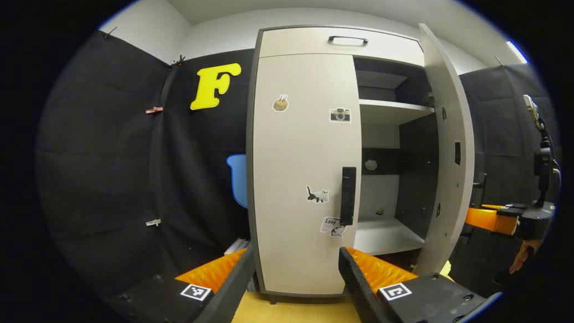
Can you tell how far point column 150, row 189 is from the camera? ~29.5 inches
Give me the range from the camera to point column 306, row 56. ~15.8 inches
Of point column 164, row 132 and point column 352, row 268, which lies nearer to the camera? Point column 352, row 268
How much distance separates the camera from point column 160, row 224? ~30.3 inches
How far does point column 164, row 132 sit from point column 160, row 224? ~23.1 inches
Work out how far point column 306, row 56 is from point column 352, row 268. ~20.0 inches
